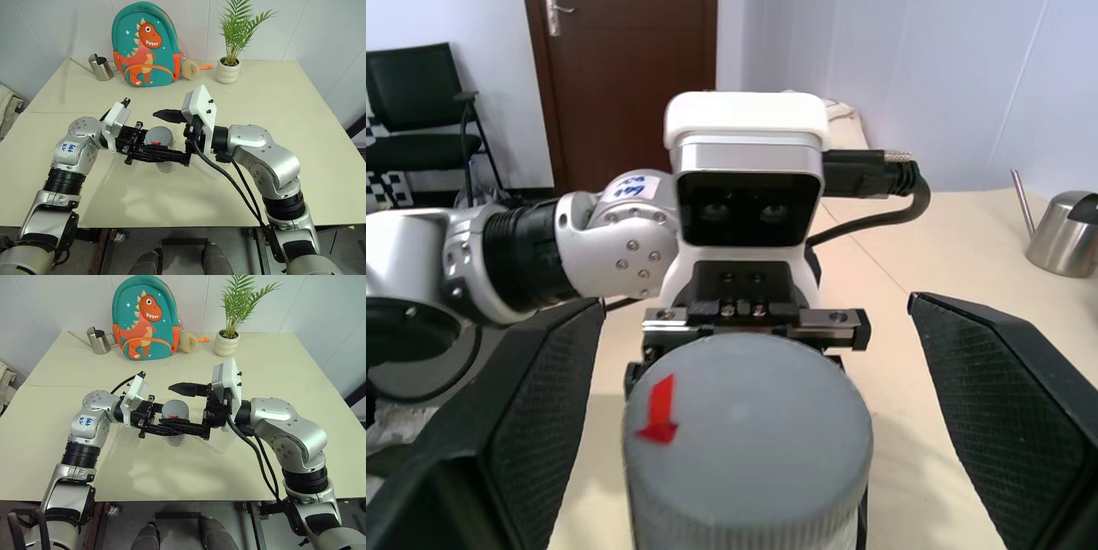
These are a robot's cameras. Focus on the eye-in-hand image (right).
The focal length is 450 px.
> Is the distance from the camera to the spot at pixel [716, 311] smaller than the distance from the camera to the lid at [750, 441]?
no
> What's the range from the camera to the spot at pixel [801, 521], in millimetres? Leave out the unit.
65
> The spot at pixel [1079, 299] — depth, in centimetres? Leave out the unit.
50.7
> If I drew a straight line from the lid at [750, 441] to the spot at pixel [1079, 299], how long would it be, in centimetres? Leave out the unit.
58.7
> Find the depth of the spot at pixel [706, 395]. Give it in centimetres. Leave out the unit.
8.3
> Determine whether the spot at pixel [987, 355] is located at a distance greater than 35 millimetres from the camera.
yes
